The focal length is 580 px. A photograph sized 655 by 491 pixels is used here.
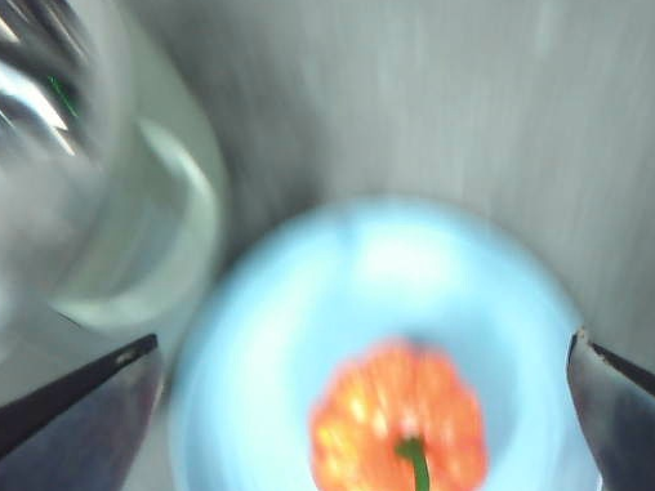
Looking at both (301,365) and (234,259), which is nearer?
(301,365)

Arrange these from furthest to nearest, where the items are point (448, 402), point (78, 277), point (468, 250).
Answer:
point (468, 250)
point (448, 402)
point (78, 277)

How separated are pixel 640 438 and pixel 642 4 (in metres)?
0.335

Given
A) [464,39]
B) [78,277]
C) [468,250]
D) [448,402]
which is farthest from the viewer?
[464,39]

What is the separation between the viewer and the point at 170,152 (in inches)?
8.71

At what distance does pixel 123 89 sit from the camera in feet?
0.687

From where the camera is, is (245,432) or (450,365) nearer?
(450,365)

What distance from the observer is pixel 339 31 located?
372 millimetres

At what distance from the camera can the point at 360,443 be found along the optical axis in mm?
235

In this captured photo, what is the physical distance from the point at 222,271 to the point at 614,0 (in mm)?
287

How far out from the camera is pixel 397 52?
0.361 meters

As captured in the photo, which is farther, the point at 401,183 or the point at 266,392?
the point at 401,183

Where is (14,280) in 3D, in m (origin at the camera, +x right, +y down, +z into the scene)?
(-0.100, 0.011, 0.196)

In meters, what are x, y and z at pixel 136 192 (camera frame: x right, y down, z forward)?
(-0.068, -0.019, 0.213)

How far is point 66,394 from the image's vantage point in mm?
99

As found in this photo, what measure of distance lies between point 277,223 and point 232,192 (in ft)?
0.110

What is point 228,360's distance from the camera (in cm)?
30.2

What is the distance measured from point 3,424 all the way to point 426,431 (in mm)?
175

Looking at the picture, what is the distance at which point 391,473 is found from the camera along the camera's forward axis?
9.11 inches

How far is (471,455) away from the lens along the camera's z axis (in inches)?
9.17

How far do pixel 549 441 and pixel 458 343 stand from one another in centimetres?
6.3

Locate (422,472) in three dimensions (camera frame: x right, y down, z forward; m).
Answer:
(0.038, 0.090, 0.230)

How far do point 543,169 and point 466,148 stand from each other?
4.5cm
